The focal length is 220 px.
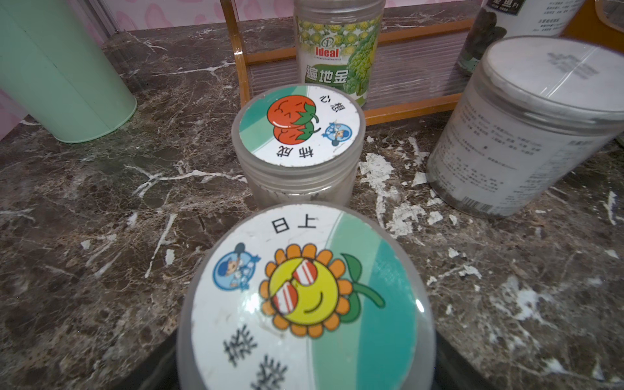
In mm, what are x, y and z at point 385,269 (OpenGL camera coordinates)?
(25, -22, -68)

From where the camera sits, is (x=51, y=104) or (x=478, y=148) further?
(x=51, y=104)

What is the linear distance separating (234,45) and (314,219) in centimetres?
24.7

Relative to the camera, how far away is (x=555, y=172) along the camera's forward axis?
0.455ft

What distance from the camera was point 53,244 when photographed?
0.192 meters

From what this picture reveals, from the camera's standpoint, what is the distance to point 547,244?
17.0 centimetres

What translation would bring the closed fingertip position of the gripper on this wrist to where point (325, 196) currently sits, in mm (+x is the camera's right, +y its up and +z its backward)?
(12, 50, -32)

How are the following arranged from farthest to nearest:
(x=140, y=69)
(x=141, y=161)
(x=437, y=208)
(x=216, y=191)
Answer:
(x=140, y=69) > (x=141, y=161) > (x=216, y=191) > (x=437, y=208)

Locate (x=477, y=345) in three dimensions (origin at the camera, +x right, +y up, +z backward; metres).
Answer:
(0.110, -0.090, -0.138)

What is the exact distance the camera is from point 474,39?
260mm

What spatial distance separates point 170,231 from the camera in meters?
0.194

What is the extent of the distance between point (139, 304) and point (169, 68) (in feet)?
1.179

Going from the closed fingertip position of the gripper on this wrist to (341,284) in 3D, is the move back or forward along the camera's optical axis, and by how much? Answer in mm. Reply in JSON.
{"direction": "back", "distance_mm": 30}

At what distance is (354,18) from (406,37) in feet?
0.760

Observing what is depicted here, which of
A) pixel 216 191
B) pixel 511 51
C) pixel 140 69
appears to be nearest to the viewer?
pixel 511 51

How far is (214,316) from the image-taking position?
6.1 cm

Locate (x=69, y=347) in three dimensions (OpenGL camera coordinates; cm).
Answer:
(-15.9, -9.7, -14.7)

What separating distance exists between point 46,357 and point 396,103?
378mm

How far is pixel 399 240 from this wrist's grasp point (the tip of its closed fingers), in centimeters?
11.4

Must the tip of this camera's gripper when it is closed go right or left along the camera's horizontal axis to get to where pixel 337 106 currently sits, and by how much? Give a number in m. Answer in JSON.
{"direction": "right", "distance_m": 0.021}

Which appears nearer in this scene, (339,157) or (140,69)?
(339,157)

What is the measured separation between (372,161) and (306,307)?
0.626 ft

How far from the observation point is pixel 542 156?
131 millimetres

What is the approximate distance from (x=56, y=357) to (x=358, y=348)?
0.210 m

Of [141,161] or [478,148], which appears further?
[141,161]

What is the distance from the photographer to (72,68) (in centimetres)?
23.1

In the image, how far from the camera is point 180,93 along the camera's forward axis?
0.321 meters
